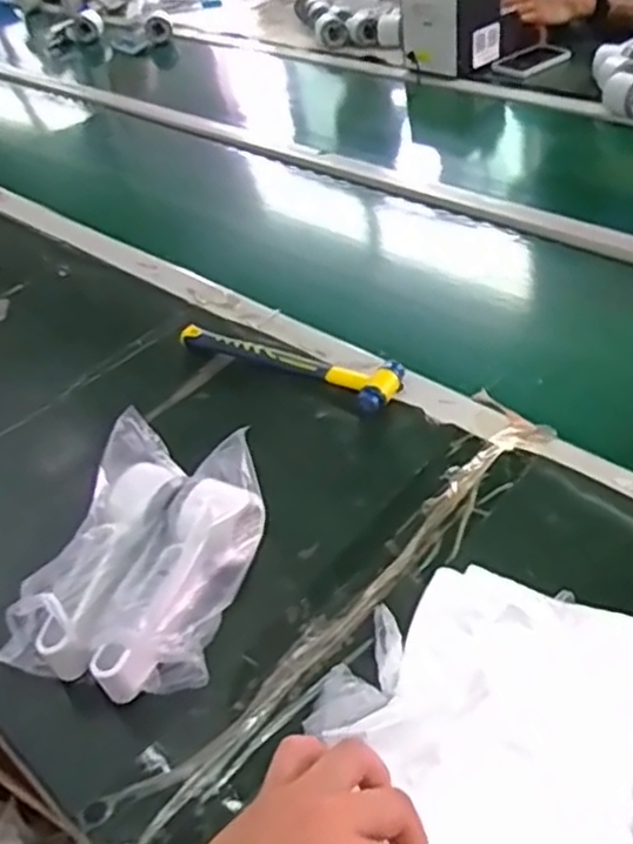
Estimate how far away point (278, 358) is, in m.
0.760
